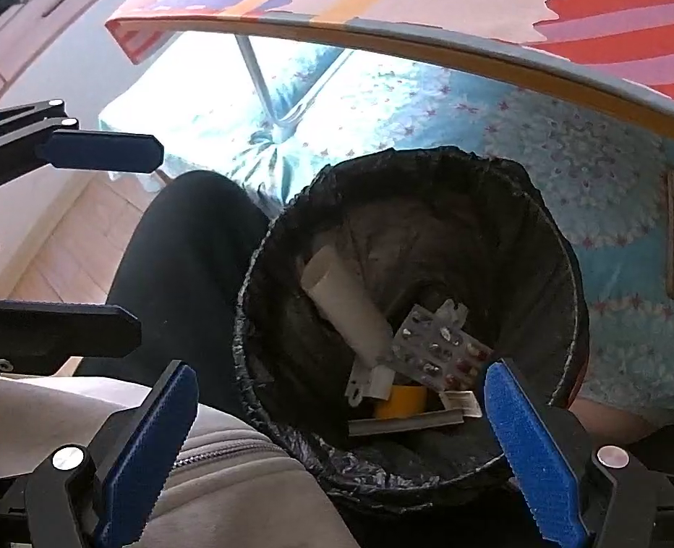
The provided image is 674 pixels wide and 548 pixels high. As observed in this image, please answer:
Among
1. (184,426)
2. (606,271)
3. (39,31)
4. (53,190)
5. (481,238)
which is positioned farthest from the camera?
(53,190)

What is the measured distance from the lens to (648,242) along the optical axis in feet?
1.221

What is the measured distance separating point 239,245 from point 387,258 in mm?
154

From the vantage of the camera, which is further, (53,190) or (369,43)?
(53,190)

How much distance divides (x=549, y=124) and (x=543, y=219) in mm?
264

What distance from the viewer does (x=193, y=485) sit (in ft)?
0.463

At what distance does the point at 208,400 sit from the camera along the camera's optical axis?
0.321 m

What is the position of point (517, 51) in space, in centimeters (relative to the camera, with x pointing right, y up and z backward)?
(8.6, 10.6, -18.1)

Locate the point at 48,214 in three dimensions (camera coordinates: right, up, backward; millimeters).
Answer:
(-1077, 210, -1396)

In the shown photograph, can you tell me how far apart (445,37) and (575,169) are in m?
0.302

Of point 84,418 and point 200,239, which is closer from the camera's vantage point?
point 84,418

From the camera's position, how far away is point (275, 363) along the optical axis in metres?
0.316

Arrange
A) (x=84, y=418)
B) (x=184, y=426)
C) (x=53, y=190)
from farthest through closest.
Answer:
(x=53, y=190), (x=84, y=418), (x=184, y=426)

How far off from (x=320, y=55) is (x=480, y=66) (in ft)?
1.728

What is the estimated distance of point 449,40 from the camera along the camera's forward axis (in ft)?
0.644

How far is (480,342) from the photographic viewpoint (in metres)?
0.378

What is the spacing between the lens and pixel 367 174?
31.8 centimetres

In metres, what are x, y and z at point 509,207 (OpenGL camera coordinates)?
(0.117, 0.045, -0.283)

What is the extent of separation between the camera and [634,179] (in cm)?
39.8

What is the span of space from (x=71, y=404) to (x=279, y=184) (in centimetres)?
43.8

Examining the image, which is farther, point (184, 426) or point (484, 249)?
point (484, 249)

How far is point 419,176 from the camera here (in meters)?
0.313

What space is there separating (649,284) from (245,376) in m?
0.378
